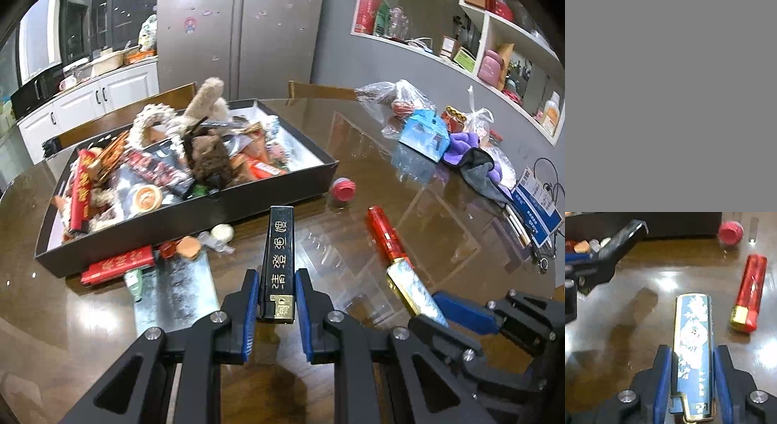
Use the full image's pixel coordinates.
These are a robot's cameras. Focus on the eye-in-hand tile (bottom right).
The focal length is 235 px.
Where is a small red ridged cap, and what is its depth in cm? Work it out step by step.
Position in the image: (731, 231)
Endpoints: (730, 220), (730, 247)
Size in the image = 247 - 220 = 27 px
True size ~ 2.7 cm
Depth = focal length * true size / size in the image = 235 * 2.7 / 27 = 23.5 cm
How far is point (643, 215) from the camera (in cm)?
23.1
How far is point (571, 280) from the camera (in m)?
0.111
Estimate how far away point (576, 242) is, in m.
0.249
